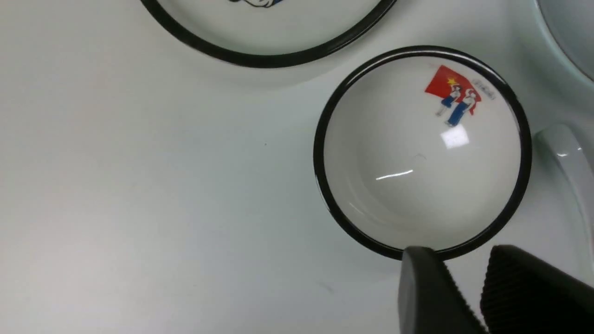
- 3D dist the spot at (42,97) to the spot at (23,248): 4.1 inches.
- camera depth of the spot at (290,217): 10.9 inches.
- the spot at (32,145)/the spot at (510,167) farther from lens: The spot at (32,145).
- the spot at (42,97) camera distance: 11.2 inches.
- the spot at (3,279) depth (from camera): 11.2 inches.
